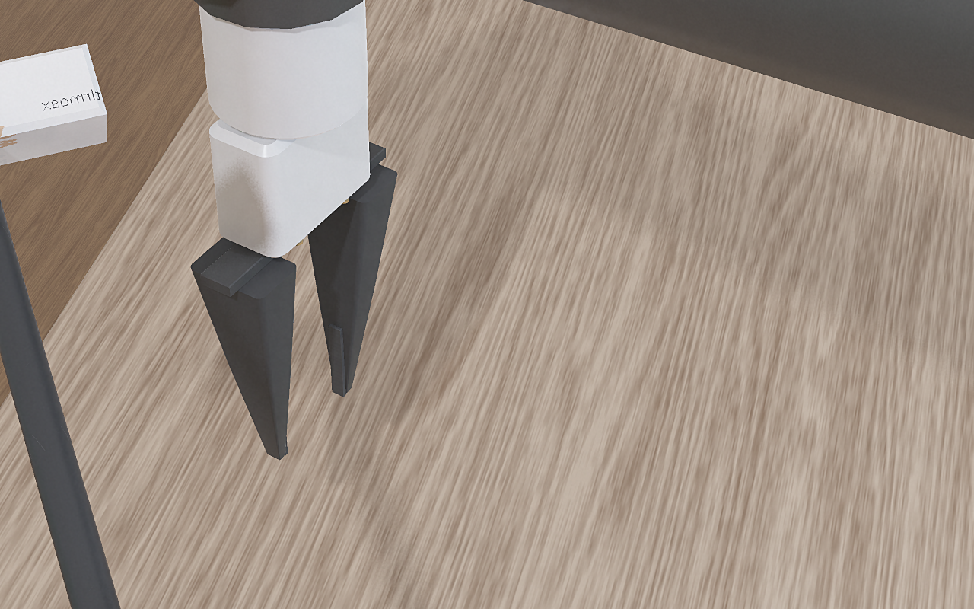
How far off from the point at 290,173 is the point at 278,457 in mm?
169

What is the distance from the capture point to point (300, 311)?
120.6 centimetres

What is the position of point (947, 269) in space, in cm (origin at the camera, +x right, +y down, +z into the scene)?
(27.3, -2.0, 122.0)

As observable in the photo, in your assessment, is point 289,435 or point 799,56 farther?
point 289,435

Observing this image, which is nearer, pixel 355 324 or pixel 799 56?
pixel 799 56

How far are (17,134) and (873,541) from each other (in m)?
0.559

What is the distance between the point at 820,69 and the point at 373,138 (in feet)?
2.766

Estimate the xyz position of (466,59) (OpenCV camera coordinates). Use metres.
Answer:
(-0.014, -0.169, 1.424)

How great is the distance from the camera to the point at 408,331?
46.79 inches

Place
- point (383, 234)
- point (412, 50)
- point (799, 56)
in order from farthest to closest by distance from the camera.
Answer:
point (412, 50), point (383, 234), point (799, 56)

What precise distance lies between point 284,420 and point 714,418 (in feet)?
0.926

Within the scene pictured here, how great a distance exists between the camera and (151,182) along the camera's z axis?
1317 mm

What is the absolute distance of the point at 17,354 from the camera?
0.571m

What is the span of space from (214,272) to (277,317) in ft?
0.118

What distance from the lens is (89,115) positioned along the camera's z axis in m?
0.640

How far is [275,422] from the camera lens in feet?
3.058

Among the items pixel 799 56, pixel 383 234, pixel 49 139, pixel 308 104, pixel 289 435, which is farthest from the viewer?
pixel 289 435

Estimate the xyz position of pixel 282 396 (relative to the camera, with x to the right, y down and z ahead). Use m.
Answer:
(-0.092, 0.041, 0.925)

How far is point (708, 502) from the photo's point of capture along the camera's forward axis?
1069 millimetres

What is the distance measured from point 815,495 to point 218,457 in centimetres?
31.8

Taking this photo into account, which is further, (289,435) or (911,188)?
(911,188)

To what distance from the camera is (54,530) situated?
54.2cm

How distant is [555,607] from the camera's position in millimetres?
1014
